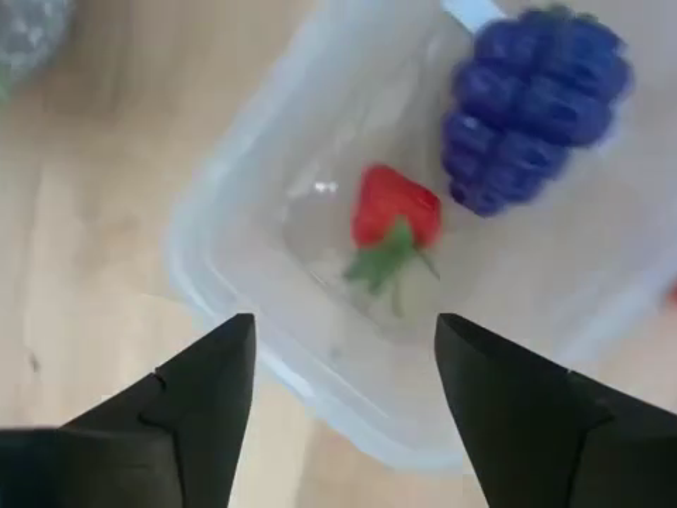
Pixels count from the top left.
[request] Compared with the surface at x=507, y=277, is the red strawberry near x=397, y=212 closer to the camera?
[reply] Yes.
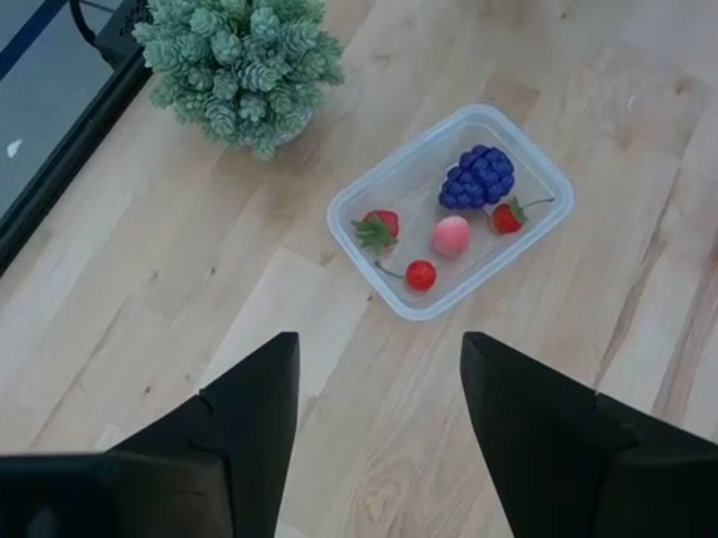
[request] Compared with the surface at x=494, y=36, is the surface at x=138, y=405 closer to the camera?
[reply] Yes.
